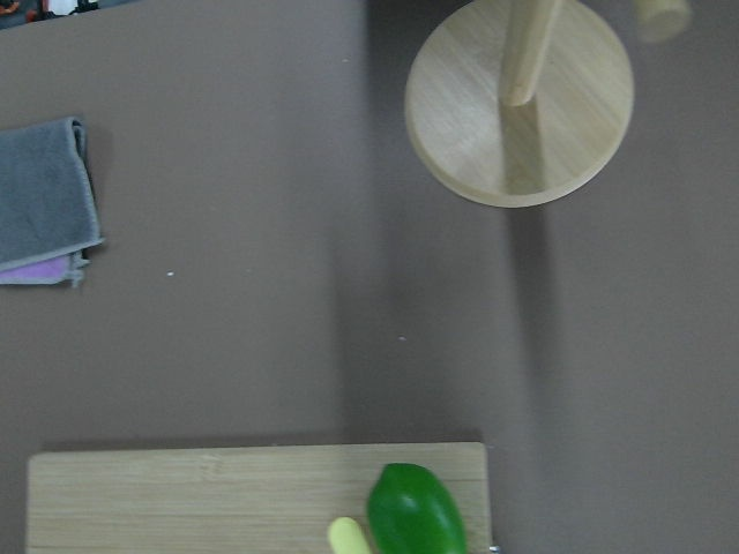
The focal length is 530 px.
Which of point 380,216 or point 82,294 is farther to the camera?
point 82,294

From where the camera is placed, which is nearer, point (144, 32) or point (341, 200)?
point (341, 200)

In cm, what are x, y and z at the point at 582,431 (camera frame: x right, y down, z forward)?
(13.7, 10.1, 34.4)

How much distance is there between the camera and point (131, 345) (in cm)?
40.4

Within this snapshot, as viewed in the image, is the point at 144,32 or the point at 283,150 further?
the point at 144,32

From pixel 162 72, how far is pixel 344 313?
0.797 ft

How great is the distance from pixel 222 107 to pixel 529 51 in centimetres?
23.1

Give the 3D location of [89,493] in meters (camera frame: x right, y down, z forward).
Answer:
(-0.201, 0.156, 0.381)

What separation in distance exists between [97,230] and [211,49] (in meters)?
0.167

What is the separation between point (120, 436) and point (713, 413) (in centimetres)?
40.7

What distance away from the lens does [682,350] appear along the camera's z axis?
1.113 ft

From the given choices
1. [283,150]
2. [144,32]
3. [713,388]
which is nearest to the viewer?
[713,388]

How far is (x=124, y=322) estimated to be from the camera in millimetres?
407

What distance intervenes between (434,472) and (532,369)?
3.65 inches

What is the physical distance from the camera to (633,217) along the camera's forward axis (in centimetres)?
35.2

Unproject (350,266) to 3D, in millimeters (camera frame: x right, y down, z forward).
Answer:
(-15, -7, 381)

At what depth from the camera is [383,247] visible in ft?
1.242

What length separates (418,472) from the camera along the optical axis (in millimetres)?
315

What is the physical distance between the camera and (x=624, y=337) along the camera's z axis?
1.135 feet

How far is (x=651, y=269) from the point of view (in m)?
0.347

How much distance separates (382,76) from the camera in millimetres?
392

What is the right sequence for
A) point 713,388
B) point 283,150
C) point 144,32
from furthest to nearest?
point 144,32 → point 283,150 → point 713,388

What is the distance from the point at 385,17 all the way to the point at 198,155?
0.175m
